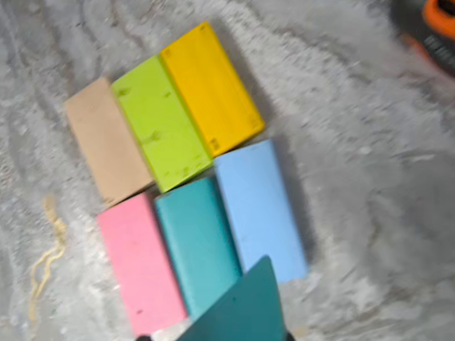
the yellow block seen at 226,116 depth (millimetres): 187
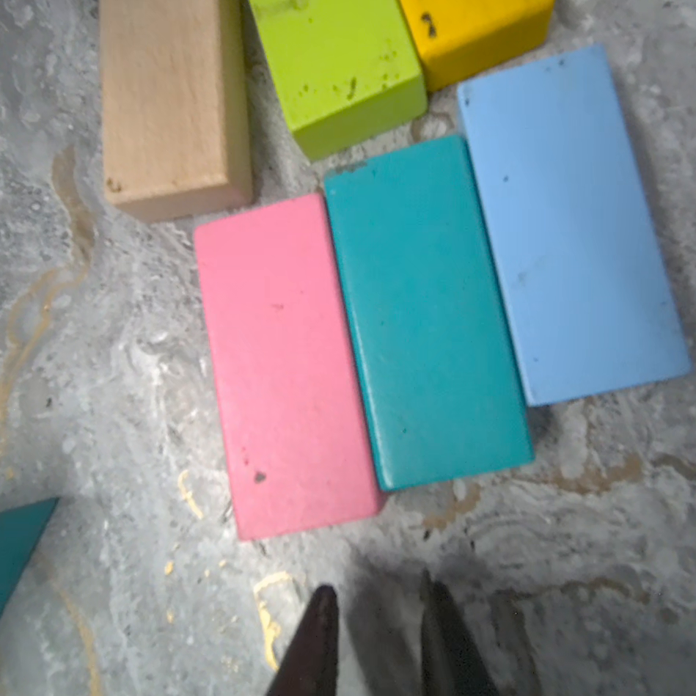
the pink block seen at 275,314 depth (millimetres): 98
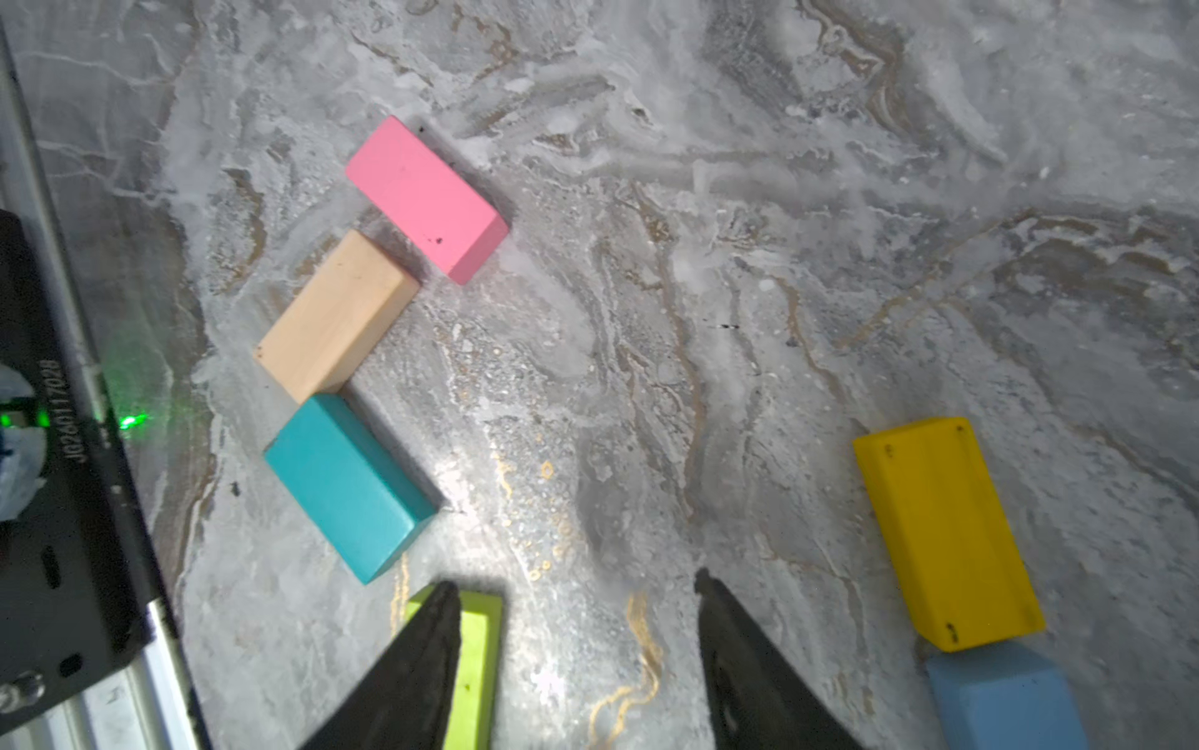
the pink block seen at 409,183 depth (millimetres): 153
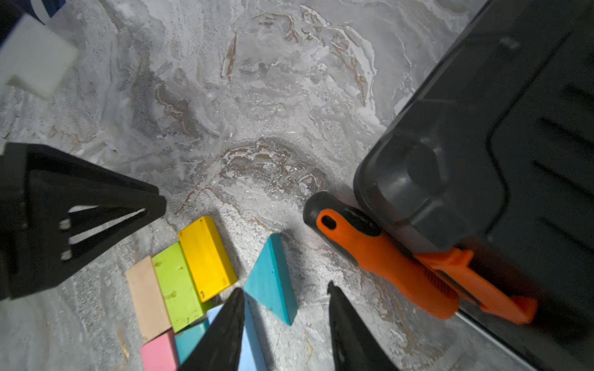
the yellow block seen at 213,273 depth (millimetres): 169
